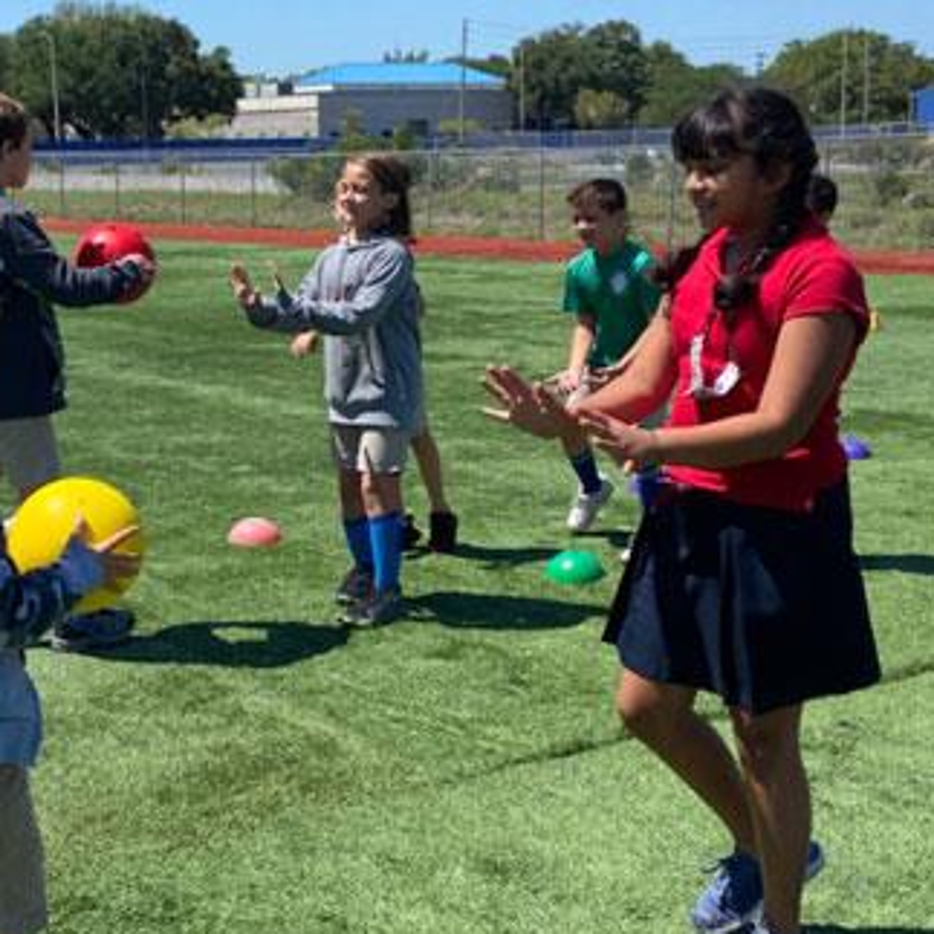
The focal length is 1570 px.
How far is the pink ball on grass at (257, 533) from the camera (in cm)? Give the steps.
Opposite edges: (227, 534), (282, 534)
True size ≈ 28.0 cm
Size in the image = 282 - 227 = 55 px
Depth = focal length × true size / size in the image = 1570 × 28.0 / 55 = 799.3 cm
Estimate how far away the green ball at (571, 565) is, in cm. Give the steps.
Opposite edges: (545, 568), (604, 569)
True size ≈ 27.5 cm
Size in the image = √((604 - 545)² + (569 - 568)²) = 59 px
Depth = focal length × true size / size in the image = 1570 × 27.5 / 59 = 731.8 cm
